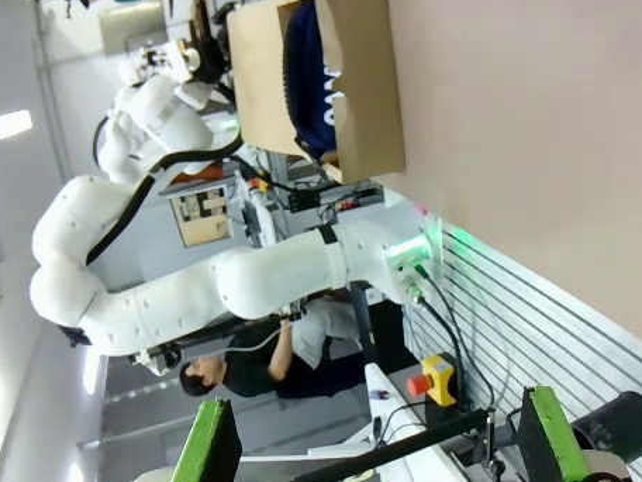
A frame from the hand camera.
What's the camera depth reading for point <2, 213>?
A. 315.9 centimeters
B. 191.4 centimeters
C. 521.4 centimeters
A.
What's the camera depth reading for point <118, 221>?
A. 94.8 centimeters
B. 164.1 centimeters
A.
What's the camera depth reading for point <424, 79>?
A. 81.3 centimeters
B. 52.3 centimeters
B.
